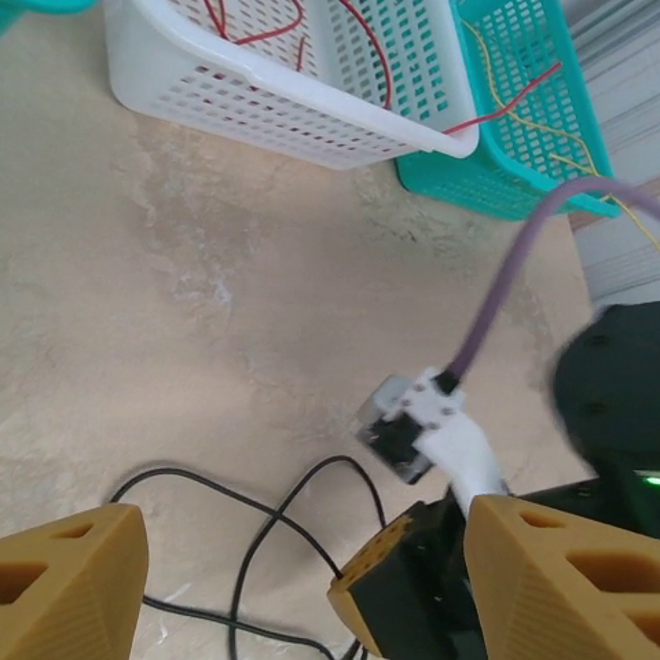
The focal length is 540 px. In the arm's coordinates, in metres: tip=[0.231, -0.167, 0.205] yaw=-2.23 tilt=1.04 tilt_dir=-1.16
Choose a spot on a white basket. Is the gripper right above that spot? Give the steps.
White basket: pixel (175, 72)
Spot straight below the gripper: (20, 537)
Offset right in the image ~ 0.011 m
Offset up in the image ~ 0.217 m
Image right, in the arm's axes = (cos(yaw), sin(yaw)) = (cos(-2.23), sin(-2.23)) = (-0.612, -0.790)
Image up, in the arm's axes = (-sin(yaw), cos(yaw)) = (0.790, -0.612)
Move = offset right * image right + offset up * image up = 0.011 * (-0.612, -0.790) + 0.217 * (0.790, -0.612) = (0.165, -0.141) m
New position = tip + move = (0.231, -0.167) + (0.165, -0.141) = (0.396, -0.308) m
Distance to move = sqrt(0.165**2 + (-0.141)**2) = 0.217 m
Lined up (within 0.02 m)? 0.217 >= 0.02, so no
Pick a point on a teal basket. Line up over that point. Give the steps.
Teal basket: pixel (512, 171)
Spot straight below the gripper: (20, 537)
Offset right in the image ~ 0.265 m
Offset up in the image ~ 0.262 m
Image right, in the arm's axes = (cos(yaw), sin(yaw)) = (cos(-2.23), sin(-2.23)) = (-0.612, -0.790)
Image up, in the arm's axes = (-sin(yaw), cos(yaw)) = (0.790, -0.612)
Move = offset right * image right + offset up * image up = 0.265 * (-0.612, -0.790) + 0.262 * (0.790, -0.612) = (0.045, -0.370) m
New position = tip + move = (0.231, -0.167) + (0.045, -0.370) = (0.276, -0.537) m
Distance to move = sqrt(0.045**2 + (-0.370)**2) = 0.373 m
Lined up before the move (within 0.02 m)? 0.373 >= 0.02, so no
